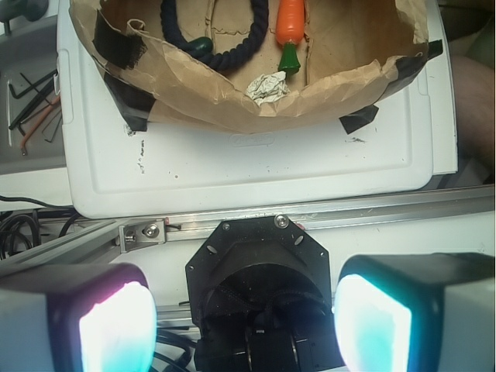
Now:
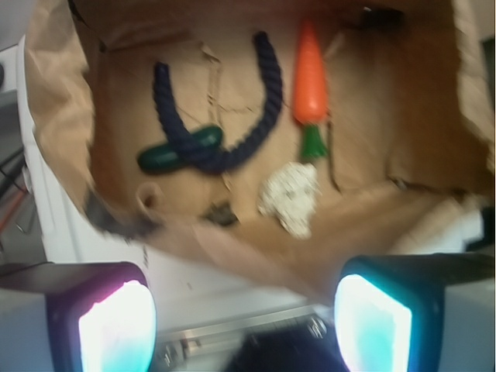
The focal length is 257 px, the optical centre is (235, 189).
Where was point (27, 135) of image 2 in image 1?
[61, 43]
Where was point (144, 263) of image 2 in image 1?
[141, 153]
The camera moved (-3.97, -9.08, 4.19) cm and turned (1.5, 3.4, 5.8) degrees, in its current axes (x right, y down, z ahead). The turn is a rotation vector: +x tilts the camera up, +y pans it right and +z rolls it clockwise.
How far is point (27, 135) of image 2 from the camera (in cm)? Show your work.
Match in image 1: (61, 43)
Lens distortion: too large to triangulate
Estimated depth ≈ 22.8 cm
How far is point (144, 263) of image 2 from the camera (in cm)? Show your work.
Match in image 1: (141, 153)
Lens distortion: small
With the camera's turn undone = (141, 153) rotated by (-1.5, -3.4, -5.8) degrees = (121, 170)
Disparity in y = 170 − 263 = -93 px
Pixels from centre = 170 − 189 = -19 px
Depth = (focal length × move down − pixels from centre × move ahead) / disparity = (257 × (-9.08) − (-19) × 4.19) / (-93) = (-2333.56 − (-79.61)) / (-93) = -2253.95 / (-93) = 24.2 cm
